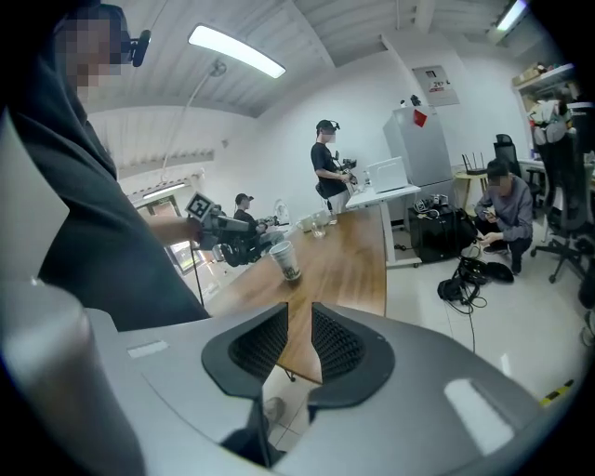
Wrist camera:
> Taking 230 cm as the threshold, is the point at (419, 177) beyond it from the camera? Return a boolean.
False
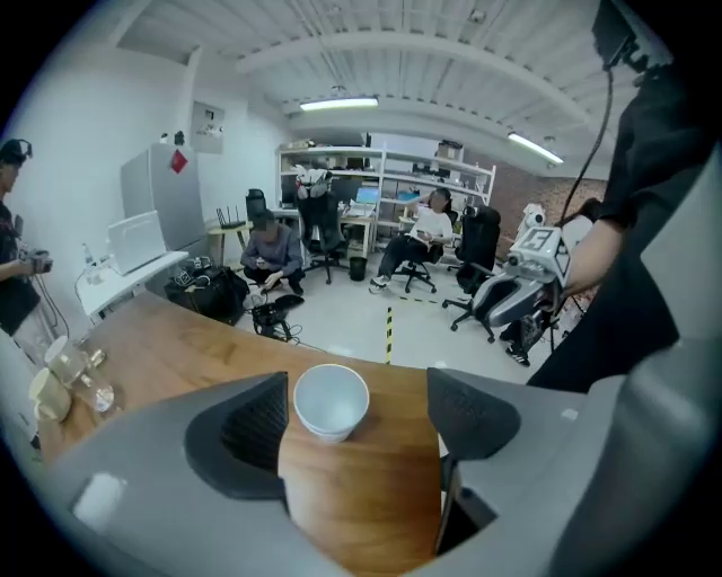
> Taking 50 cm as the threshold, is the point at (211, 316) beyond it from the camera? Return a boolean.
True
